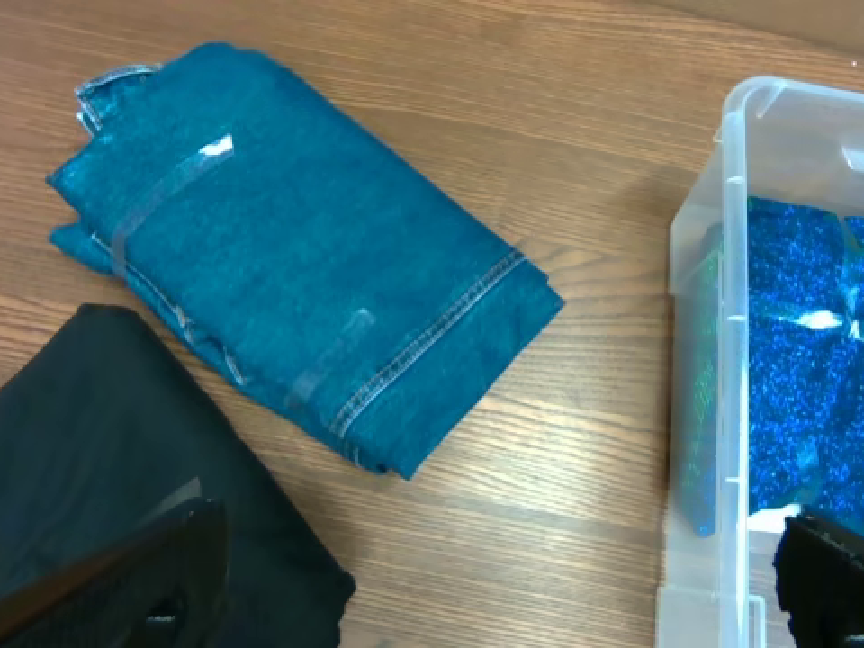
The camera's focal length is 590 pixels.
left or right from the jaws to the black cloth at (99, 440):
Left.
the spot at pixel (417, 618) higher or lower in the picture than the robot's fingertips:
Lower.
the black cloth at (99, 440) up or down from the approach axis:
Down.
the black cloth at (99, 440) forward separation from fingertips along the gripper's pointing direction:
8 inches.
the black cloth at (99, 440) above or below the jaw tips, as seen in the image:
Above.
